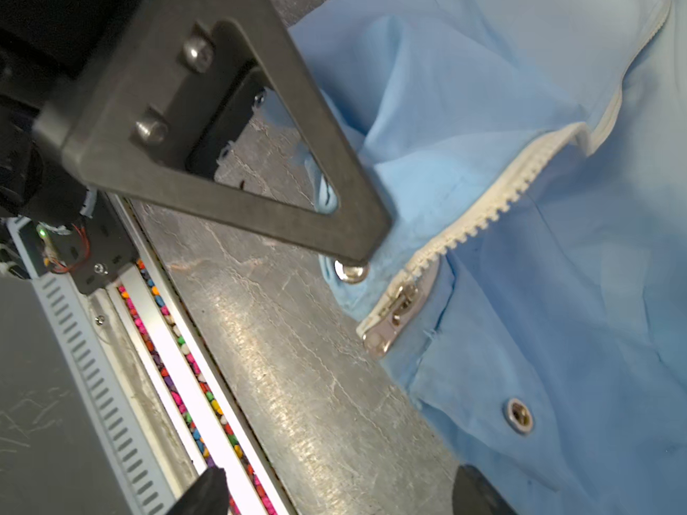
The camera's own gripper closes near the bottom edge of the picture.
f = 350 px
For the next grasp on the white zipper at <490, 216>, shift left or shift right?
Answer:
Right for the white zipper at <490, 216>.
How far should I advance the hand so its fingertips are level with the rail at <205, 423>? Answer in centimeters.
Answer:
19.1 cm from the fingertips.
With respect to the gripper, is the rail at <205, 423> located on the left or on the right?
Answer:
Pretty sure it's left.
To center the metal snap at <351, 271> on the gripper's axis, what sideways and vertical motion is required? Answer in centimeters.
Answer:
The sideways and vertical offset from the gripper's axis to the metal snap at <351, 271> is 0.5 cm right and 4.6 cm up.
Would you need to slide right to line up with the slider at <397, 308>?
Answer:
yes
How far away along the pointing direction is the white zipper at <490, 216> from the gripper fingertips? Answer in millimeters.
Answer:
That'd be 33 mm.
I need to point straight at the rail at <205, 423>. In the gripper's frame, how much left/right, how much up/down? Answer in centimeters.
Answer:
The alignment correction needed for the rail at <205, 423> in gripper coordinates is 12.6 cm left and 17.9 cm down.
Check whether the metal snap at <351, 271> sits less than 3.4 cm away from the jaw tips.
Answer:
no
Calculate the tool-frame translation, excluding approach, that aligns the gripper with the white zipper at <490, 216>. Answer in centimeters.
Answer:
Move the gripper 4.3 cm right and 6.0 cm up.
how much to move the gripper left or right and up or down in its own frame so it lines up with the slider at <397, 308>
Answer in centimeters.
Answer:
The sideways and vertical offset from the gripper's axis to the slider at <397, 308> is 2.0 cm right and 3.3 cm up.
